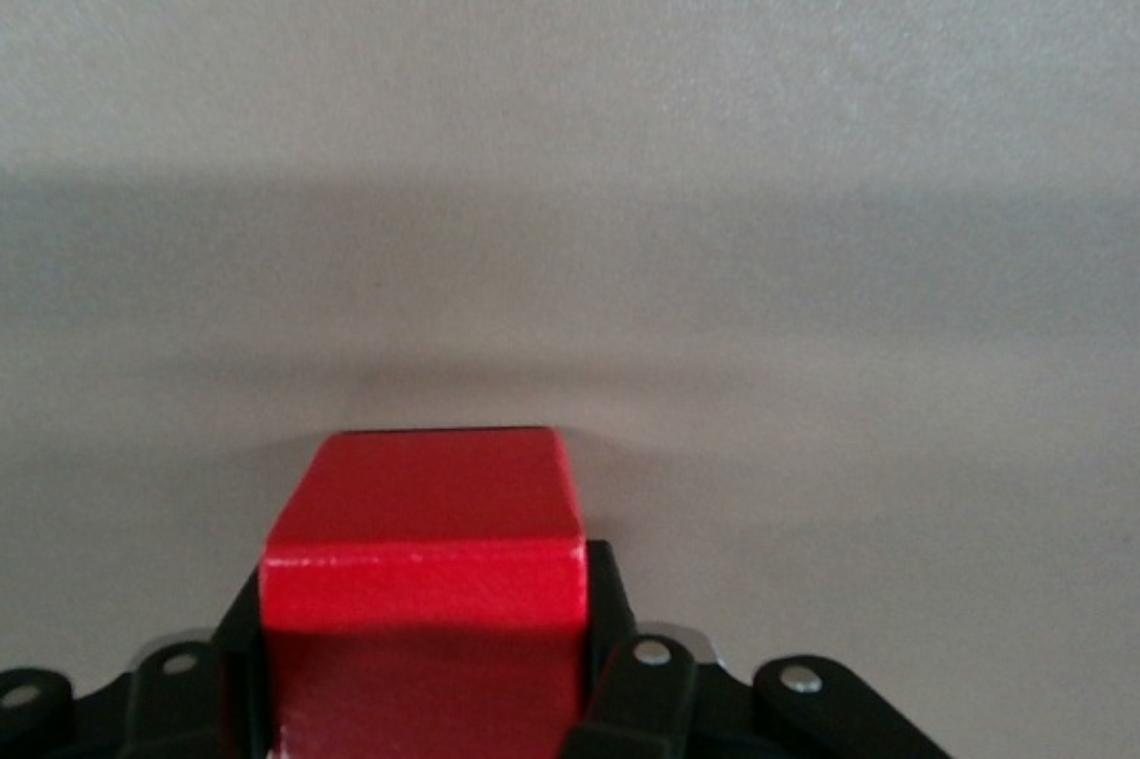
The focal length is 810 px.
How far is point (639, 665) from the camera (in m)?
0.112
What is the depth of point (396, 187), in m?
0.153
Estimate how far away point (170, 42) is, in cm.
14.9
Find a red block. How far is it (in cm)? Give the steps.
Position in the image: (423, 569)
Edges: (262, 599), (584, 599)
Apparent size = 584 - 262 = 322 px
Real size ≈ 4.9 cm
Depth = focal length · real size / apparent size = 810 · 4.9 / 322 = 12.3 cm
